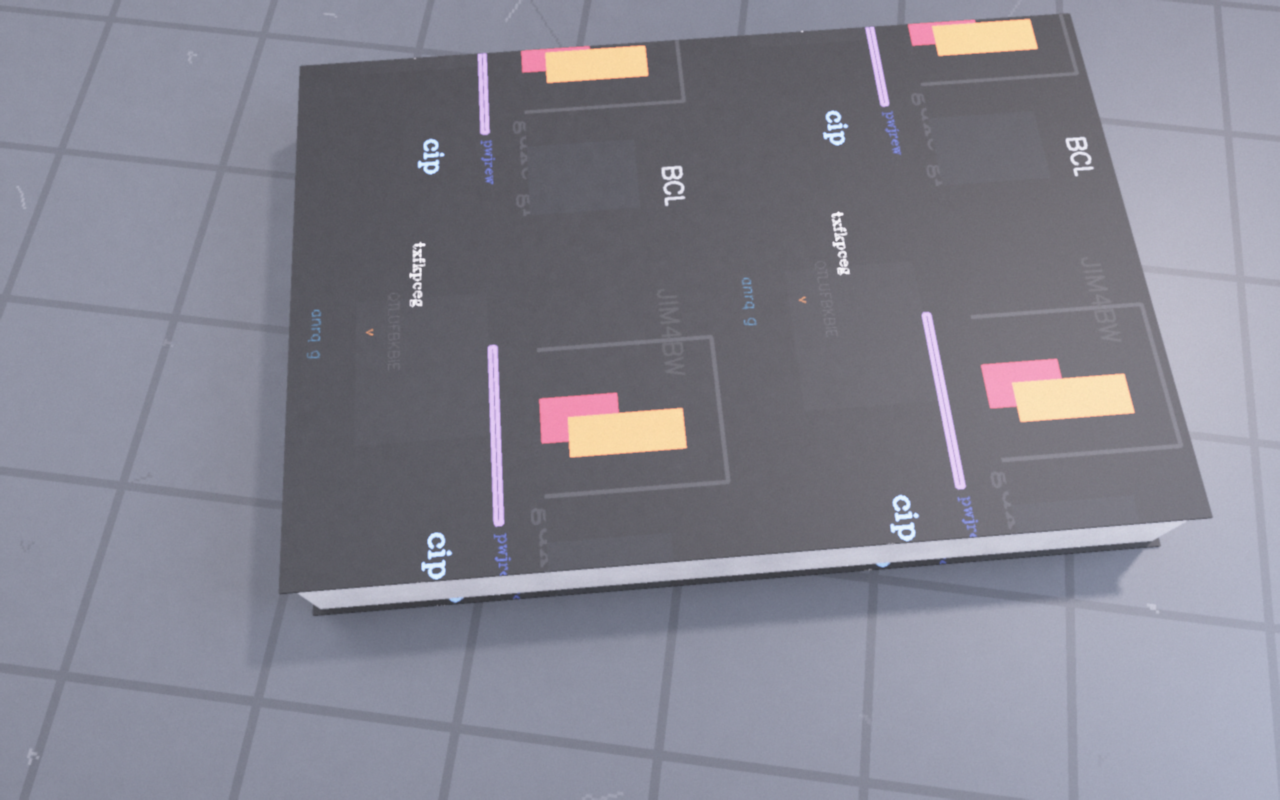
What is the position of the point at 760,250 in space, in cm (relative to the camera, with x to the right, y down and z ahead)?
(3.2, -3.9, 28.6)

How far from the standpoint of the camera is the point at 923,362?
10.79 inches

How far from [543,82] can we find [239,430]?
0.13 meters

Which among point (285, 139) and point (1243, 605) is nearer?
point (1243, 605)

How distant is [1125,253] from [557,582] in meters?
0.17

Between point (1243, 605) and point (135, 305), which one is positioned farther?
point (135, 305)

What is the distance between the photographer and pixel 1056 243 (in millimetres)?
286

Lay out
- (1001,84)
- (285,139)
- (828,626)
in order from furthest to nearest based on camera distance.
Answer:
(285,139)
(1001,84)
(828,626)

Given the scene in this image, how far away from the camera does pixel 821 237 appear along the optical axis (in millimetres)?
287

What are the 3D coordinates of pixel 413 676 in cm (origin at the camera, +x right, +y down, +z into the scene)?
(-5.7, 7.0, 27.4)

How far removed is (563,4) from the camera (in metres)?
0.35

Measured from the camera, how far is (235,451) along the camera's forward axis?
296 mm

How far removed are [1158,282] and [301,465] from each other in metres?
0.24

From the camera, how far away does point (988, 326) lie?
278mm

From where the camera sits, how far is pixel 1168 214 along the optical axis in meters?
0.32

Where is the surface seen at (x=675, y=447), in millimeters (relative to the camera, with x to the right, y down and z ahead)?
(9, 12, 266)

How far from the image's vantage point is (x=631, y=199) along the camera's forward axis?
0.29 m

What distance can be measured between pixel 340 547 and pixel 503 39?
6.96 inches

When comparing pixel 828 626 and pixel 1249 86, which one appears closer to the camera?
pixel 828 626

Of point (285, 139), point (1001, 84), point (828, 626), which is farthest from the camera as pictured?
point (285, 139)

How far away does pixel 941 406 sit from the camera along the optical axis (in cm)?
27.0

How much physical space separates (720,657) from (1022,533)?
0.262ft

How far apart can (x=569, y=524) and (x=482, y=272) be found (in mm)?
72
